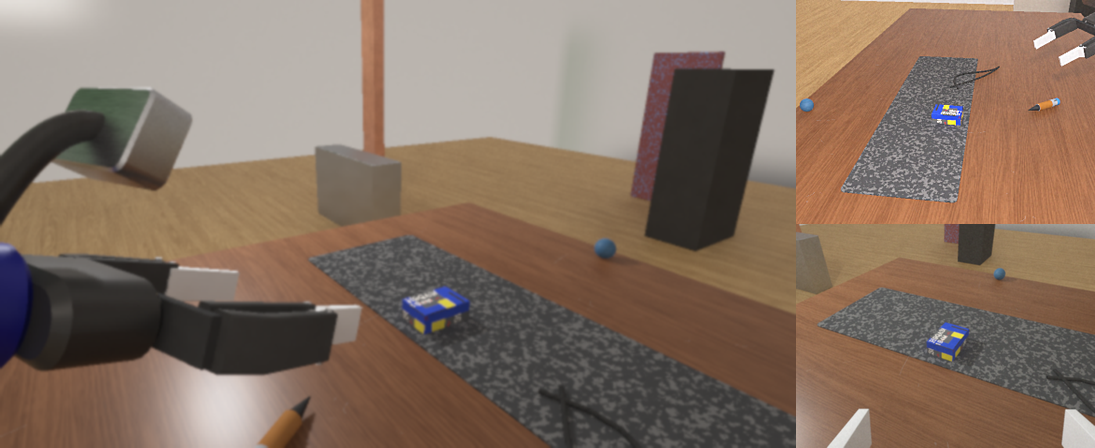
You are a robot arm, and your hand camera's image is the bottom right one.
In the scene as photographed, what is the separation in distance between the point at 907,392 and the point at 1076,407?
8.88 inches

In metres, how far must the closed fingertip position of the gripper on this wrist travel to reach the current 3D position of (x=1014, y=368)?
0.257

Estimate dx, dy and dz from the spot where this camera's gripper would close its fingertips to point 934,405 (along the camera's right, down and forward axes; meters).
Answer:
(-0.026, 0.042, 0.180)

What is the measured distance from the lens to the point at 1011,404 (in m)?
0.313

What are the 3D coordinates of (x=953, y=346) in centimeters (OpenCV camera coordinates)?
(1.2, 1.7, 37.1)

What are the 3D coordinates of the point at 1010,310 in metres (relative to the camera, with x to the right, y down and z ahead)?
(0.146, -0.057, 0.527)

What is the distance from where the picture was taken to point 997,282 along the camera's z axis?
66.2 centimetres

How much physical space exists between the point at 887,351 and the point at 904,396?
0.350 feet

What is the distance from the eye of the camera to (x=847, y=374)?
1.167ft

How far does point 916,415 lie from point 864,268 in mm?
2590

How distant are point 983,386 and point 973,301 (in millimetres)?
272

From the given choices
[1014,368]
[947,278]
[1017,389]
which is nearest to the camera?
[1017,389]

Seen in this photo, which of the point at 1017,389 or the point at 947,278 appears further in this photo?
the point at 947,278

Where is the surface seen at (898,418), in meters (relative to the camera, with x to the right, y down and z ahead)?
(-0.058, 0.103, 0.294)

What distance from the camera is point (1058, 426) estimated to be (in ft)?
0.945

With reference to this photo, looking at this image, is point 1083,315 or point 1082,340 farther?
point 1083,315

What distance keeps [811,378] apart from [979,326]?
30.2 centimetres

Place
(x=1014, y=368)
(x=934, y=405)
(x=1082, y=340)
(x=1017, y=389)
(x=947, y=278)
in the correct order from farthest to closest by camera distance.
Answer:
(x=947, y=278), (x=1082, y=340), (x=1014, y=368), (x=1017, y=389), (x=934, y=405)

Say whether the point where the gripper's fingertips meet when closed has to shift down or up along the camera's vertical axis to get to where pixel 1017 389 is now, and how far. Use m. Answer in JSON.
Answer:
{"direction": "down", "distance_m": 0.025}

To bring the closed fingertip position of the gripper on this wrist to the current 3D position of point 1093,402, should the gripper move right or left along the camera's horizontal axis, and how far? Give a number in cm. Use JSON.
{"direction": "right", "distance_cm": 18.7}

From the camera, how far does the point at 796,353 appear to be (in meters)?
0.394

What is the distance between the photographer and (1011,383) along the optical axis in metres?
0.342

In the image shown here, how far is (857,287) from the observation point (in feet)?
2.025

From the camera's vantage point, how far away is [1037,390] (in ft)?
1.087

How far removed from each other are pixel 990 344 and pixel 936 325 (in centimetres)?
11.4

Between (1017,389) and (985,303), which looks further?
(985,303)

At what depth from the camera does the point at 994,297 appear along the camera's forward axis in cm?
58.0
